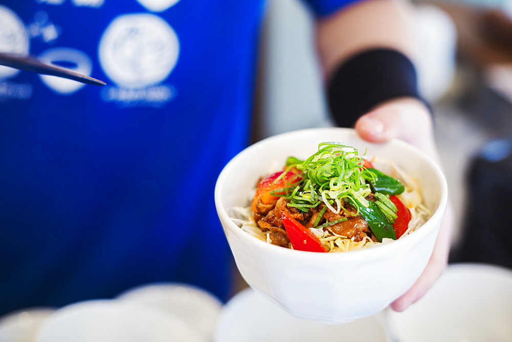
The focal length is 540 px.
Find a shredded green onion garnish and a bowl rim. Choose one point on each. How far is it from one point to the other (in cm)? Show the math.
Shredded green onion garnish: at (331, 178), depth ≈ 33.5 cm
Bowl rim: at (343, 254), depth ≈ 28.4 cm
Offset across the image ≈ 3.9 cm
Depth offset = 33.5 - 28.4 = 5.1 cm
Total distance = √(offset across the image² + depth offset²) = √(3.9² + 5.1²) = 6.4 cm
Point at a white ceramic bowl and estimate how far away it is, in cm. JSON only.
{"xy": [327, 271], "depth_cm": 28.7}
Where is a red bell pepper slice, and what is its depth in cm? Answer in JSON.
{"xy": [273, 186], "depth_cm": 35.8}
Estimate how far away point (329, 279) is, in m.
0.290
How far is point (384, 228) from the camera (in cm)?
33.4
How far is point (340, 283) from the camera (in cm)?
29.2
